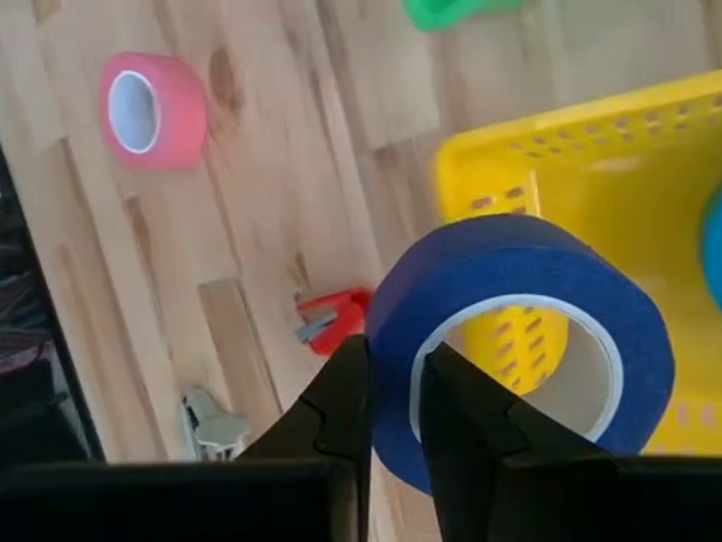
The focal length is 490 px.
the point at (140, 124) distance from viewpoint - 10.9 inches
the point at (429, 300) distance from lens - 4.0 inches
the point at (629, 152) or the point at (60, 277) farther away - The point at (60, 277)
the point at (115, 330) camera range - 14.3 inches
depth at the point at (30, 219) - 15.3 inches
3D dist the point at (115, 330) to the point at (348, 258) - 8.9 inches
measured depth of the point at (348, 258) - 9.4 inches
